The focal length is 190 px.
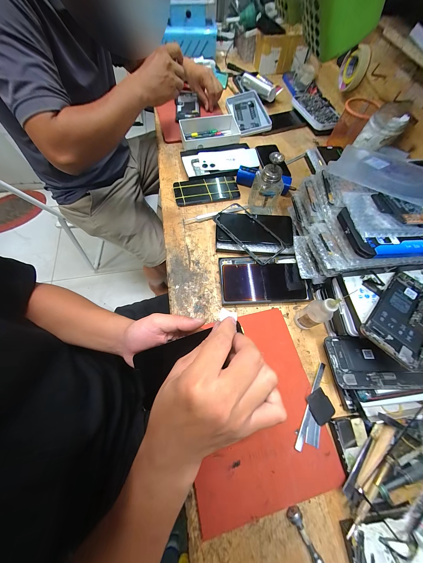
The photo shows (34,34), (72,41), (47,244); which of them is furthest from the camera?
(47,244)

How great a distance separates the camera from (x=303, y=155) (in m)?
0.50

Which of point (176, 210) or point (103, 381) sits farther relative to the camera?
point (176, 210)

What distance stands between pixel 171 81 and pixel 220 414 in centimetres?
62.1

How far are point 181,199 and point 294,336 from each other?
1.243 ft

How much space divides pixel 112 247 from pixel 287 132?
101.0cm

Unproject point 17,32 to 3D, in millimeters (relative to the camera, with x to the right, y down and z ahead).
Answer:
(-310, -398, 296)

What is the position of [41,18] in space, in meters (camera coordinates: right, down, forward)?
(-0.314, -0.487, 0.344)

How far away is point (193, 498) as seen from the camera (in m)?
0.25

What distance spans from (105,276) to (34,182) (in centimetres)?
77.0

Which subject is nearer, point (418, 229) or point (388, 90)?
point (418, 229)

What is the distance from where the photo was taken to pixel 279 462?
10.18 inches

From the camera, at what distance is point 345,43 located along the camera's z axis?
18.8 centimetres

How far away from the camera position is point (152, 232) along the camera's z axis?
26.06 inches

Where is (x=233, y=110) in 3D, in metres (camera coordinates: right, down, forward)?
(0.068, -0.519, 0.565)

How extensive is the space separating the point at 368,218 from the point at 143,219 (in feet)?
2.01

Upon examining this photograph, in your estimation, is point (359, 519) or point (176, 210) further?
point (176, 210)

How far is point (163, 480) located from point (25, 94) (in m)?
0.60

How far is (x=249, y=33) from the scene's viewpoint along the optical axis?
53.5 centimetres

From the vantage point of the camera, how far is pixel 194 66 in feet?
1.64

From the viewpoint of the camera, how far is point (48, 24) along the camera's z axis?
35.8 centimetres

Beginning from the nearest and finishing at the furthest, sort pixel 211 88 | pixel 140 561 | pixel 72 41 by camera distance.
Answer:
1. pixel 140 561
2. pixel 72 41
3. pixel 211 88

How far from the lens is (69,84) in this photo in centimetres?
40.8
